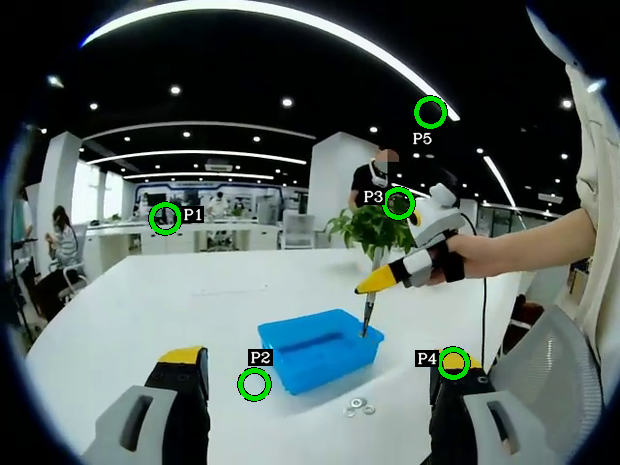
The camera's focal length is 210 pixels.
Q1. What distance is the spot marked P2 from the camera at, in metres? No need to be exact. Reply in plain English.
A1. The range from the camera to the spot marked P2 is 0.23 m.

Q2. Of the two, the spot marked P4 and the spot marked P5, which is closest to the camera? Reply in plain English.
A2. Looking at the spot marked P4 and the spot marked P5, the camera sits closer to the spot marked P4.

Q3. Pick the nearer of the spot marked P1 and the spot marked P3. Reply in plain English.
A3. In the depth comparison of the spot marked P1 and the spot marked P3, the closer one is the spot marked P3.

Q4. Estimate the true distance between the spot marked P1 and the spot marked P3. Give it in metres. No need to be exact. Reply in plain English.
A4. The 3D distance between the spot marked P1 and the spot marked P3 comes to 5.50 m.

